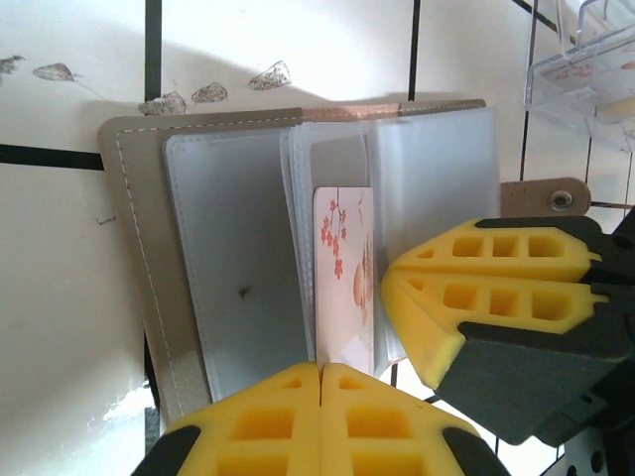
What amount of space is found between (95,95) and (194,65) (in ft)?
0.087

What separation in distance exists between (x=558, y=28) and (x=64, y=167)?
0.266 meters

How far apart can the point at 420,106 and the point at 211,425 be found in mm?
142

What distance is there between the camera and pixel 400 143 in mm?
145

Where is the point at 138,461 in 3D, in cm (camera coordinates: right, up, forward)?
(-4.8, -6.0, 10.5)

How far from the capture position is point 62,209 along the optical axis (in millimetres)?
89

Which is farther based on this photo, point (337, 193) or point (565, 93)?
point (565, 93)

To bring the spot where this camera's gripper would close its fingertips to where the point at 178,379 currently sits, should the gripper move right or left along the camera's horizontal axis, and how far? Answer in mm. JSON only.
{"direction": "left", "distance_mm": 39}

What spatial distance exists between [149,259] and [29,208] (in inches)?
1.10

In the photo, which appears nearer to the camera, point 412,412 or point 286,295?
point 412,412

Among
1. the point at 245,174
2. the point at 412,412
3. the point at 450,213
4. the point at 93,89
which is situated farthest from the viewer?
the point at 450,213

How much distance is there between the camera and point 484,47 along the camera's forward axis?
18.5 centimetres

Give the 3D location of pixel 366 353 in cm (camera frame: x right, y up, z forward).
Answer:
(1.6, -3.5, 12.2)

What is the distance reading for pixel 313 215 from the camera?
0.098 metres

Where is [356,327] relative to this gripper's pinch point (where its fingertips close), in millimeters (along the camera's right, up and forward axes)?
(11, 8, 22)

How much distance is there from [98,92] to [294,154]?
0.158ft

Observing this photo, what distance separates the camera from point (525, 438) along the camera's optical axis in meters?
0.129

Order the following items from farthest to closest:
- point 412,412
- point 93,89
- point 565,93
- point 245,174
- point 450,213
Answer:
point 565,93 > point 450,213 > point 245,174 > point 93,89 > point 412,412

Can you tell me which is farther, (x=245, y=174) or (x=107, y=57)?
(x=245, y=174)

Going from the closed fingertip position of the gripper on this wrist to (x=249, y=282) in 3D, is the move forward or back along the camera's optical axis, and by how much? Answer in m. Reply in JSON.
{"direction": "forward", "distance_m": 0.023}

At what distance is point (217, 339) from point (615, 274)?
117 millimetres

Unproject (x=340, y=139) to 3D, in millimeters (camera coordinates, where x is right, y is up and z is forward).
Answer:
(8, 31, 121)

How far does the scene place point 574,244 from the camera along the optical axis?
0.404ft

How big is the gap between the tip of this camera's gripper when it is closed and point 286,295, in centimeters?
3.7

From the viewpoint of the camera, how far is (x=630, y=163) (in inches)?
13.31

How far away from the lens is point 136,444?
0.104 metres

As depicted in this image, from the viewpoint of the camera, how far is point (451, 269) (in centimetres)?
13.1
